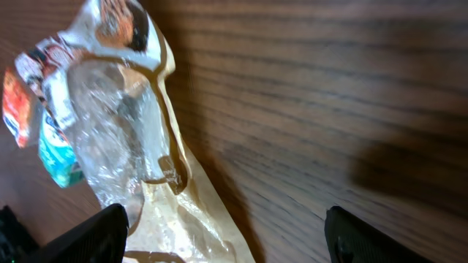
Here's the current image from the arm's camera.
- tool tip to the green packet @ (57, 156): 0.194 m
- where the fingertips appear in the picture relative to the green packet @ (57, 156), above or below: below
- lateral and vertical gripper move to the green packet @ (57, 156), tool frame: 0.157 m to the left / 0.037 m down
